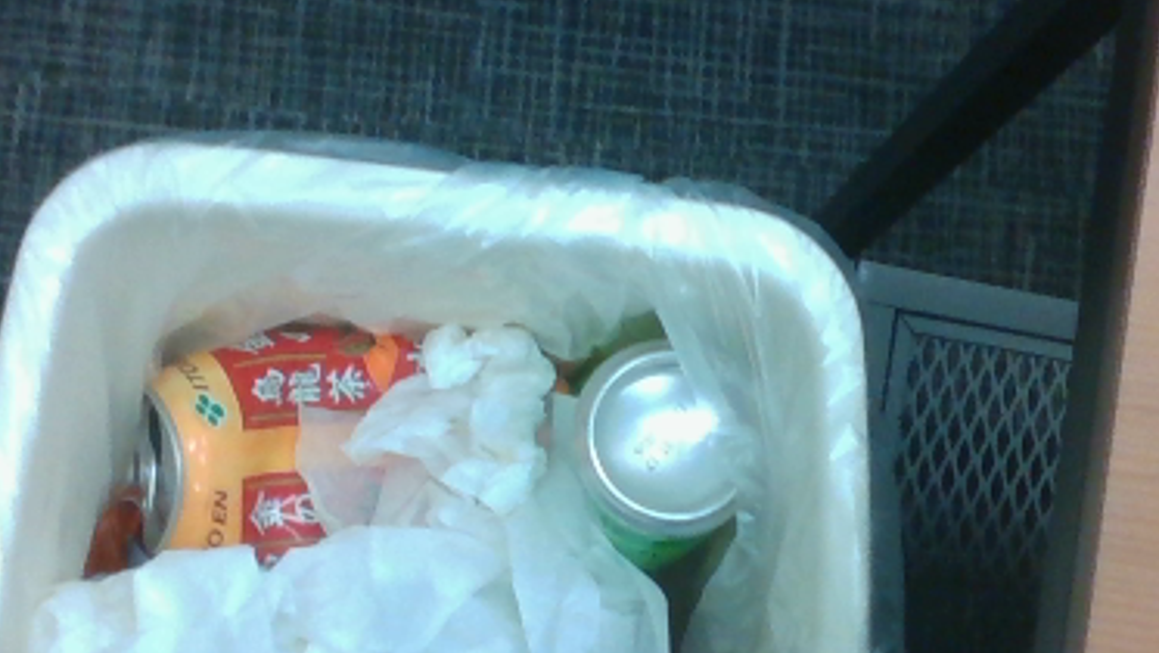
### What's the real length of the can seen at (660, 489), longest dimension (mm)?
62 mm

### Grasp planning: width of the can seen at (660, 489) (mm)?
41 mm

